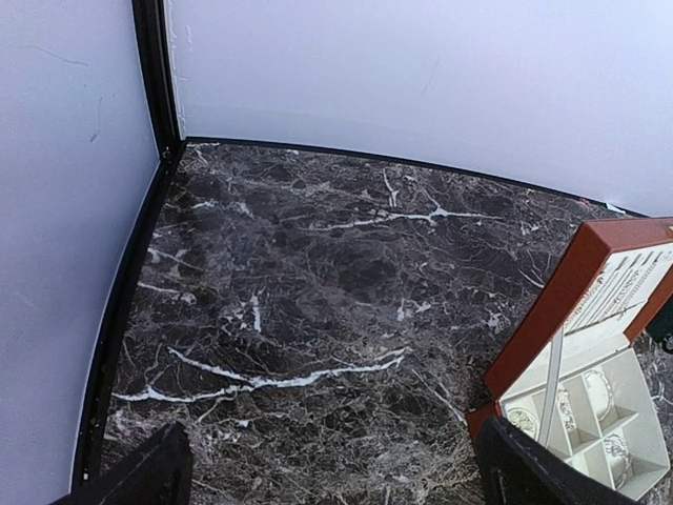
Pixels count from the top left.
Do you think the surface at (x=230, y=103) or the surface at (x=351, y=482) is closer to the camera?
The surface at (x=351, y=482)

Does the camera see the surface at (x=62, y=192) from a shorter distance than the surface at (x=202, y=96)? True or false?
True

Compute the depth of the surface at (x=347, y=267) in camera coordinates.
About 39.4 centimeters

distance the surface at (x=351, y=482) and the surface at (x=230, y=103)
About 46.5 centimeters

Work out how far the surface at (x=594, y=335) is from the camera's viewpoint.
About 28.1 centimeters

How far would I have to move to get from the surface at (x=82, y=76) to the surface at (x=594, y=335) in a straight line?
About 55.1 centimeters

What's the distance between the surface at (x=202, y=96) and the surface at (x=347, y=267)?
About 30.1 centimeters

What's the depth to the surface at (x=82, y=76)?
About 25.6 centimeters

